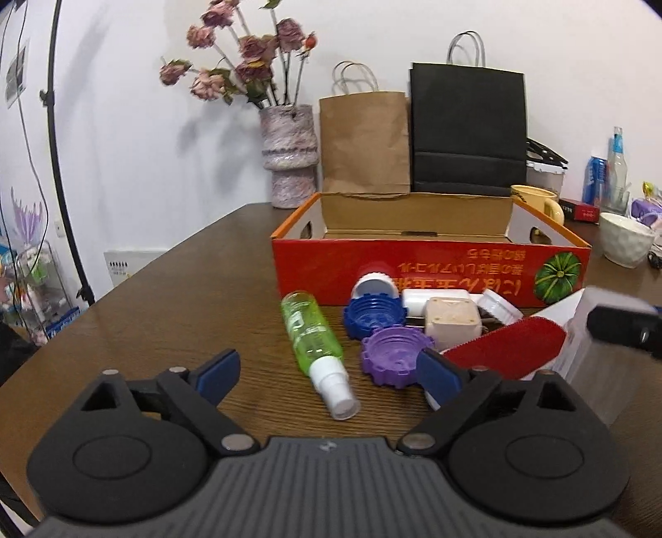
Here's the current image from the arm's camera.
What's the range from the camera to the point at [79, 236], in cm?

106.8

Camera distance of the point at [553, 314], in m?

0.218

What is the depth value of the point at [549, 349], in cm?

17.7

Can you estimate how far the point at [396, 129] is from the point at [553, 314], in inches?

20.9

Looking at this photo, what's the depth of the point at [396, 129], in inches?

24.0

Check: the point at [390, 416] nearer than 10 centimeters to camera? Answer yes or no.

No

